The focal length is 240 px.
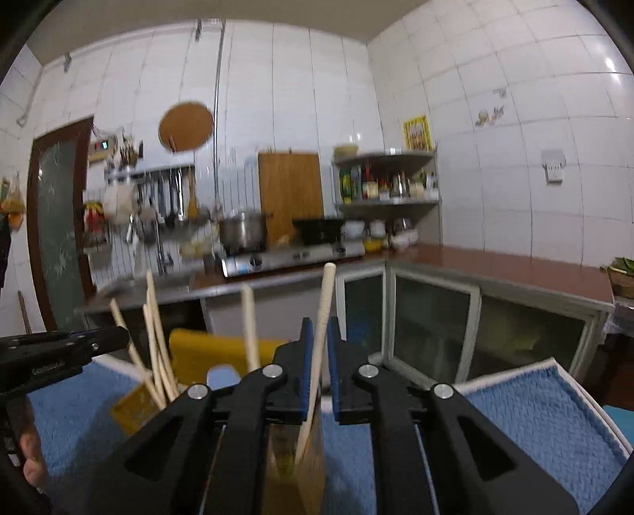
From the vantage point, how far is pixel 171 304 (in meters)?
0.90

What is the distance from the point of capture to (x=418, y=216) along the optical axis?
168.9 centimetres

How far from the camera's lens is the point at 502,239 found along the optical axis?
3.638 feet

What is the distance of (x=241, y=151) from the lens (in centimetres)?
139.3

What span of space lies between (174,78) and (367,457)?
1986 millimetres

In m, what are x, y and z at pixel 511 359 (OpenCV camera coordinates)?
(0.763, 0.390, 0.674)

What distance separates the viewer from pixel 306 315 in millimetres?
1156

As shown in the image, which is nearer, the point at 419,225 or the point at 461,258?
the point at 461,258

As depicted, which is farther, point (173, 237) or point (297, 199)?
point (297, 199)

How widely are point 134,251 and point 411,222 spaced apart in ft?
6.15

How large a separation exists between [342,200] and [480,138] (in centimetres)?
106.3

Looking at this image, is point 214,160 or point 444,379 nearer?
point 444,379

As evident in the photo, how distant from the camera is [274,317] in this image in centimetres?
107.8

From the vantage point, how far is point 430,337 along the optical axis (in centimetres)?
106.1

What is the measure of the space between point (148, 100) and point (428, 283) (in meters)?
1.97

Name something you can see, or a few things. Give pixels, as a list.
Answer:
- blue towel [527, 404]

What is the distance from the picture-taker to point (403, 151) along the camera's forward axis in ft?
4.59

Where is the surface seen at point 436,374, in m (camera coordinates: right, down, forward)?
(0.594, 0.569, 1.019)
